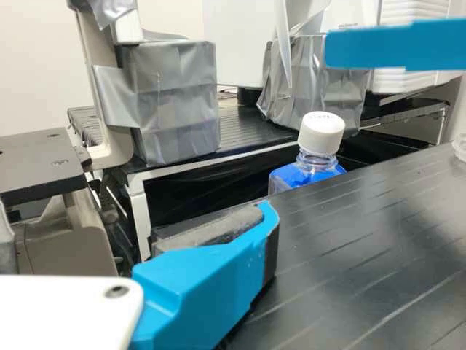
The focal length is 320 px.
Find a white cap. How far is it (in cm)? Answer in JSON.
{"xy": [322, 127], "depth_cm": 27.5}
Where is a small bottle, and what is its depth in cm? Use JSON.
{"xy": [316, 164], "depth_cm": 29.9}
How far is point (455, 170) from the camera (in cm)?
27.8
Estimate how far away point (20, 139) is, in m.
0.339
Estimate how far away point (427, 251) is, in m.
0.174
